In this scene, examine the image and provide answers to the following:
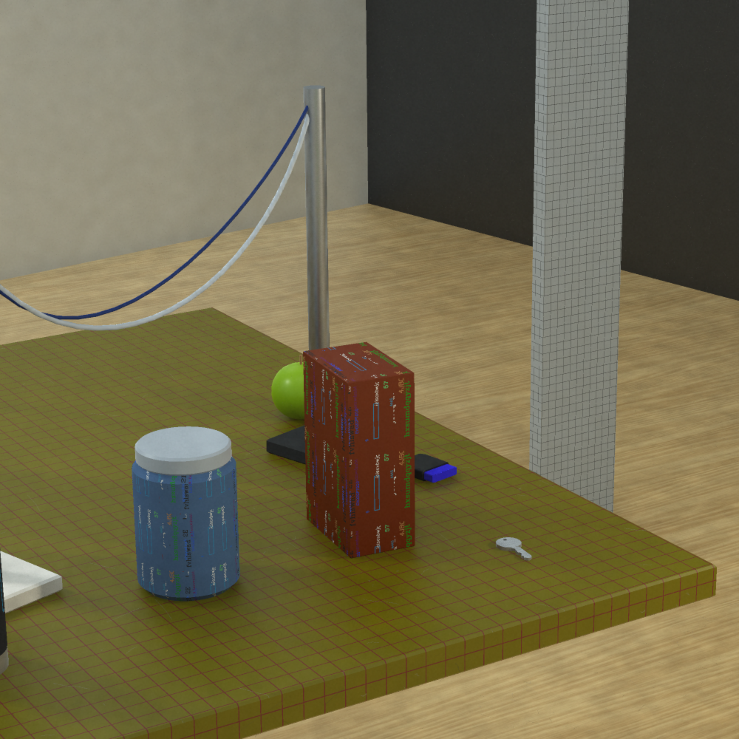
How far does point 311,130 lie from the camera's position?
1805 millimetres

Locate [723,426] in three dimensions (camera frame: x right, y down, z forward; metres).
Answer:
(0.701, 0.113, 3.872)

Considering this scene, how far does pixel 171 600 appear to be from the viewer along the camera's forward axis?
1596mm

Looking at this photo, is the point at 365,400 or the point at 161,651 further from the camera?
the point at 365,400

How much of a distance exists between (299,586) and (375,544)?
91 millimetres

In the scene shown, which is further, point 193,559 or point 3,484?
point 3,484

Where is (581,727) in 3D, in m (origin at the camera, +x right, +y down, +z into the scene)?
(0.295, 0.498, 2.721)

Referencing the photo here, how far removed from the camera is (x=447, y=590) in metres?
1.61

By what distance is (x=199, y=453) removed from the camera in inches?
61.61

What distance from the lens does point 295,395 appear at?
1976mm

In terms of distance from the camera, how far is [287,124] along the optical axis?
544.0 cm

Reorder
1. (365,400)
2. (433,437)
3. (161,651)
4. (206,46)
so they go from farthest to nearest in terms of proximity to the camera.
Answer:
(206,46) → (433,437) → (365,400) → (161,651)

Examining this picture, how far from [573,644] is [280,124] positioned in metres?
2.75

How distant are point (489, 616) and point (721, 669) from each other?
1.41 meters

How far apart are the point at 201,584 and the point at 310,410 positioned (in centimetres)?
20.3

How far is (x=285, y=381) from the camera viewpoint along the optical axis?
78.01 inches

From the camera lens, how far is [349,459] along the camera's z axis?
5.390 ft
